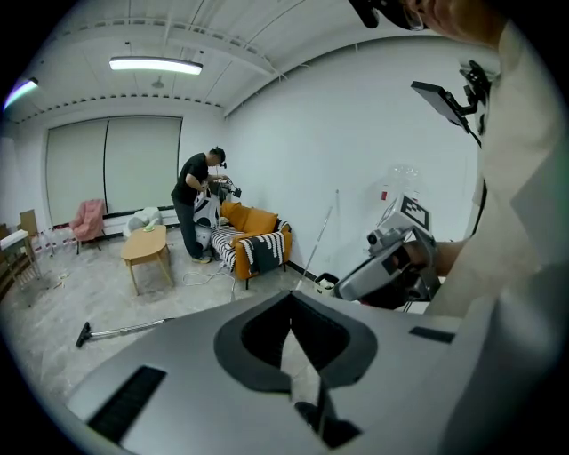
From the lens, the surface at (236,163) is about 2.49 m away.
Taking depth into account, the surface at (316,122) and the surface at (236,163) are 1.85 m apart.
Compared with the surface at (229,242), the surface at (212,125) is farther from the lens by 1.07 m.
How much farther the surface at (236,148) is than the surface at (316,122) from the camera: 1.26 m.
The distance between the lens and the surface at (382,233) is 0.19 m.
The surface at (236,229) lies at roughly 1.90 m from the camera.
